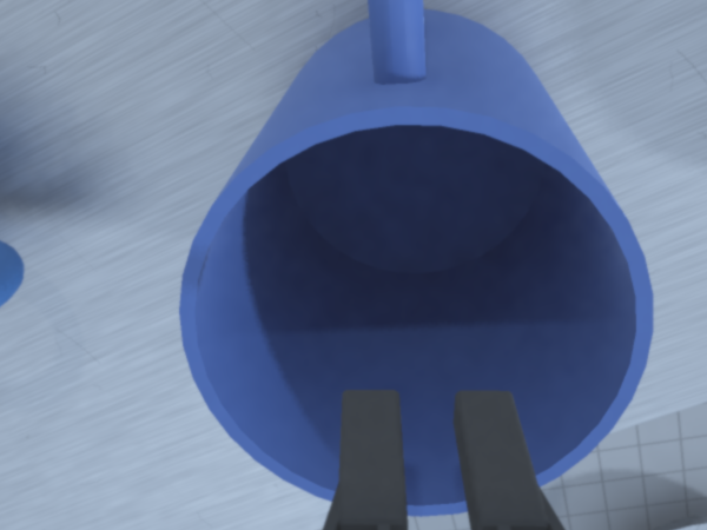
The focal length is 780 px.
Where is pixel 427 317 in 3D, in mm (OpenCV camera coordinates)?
(22, 16, 234)

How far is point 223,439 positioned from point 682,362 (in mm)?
173

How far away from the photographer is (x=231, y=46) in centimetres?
23.8

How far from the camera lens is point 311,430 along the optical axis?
17.6 centimetres

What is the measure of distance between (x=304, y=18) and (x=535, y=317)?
0.365ft

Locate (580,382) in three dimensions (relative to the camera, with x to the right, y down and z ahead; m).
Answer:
(0.048, 0.025, 0.165)

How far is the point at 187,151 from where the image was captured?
0.253 metres

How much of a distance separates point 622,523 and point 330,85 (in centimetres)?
23.4

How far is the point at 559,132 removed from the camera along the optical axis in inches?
5.61

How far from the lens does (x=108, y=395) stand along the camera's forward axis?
0.299 m

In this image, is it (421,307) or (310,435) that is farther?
(421,307)

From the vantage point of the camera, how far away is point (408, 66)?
13.9 cm

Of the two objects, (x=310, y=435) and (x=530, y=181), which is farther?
(x=530, y=181)

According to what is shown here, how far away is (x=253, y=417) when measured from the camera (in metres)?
0.164

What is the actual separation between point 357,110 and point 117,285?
0.174 meters

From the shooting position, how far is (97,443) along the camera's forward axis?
31.0 cm

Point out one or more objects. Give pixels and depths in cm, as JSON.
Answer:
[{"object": "mug", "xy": [415, 260], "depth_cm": 26.0}]
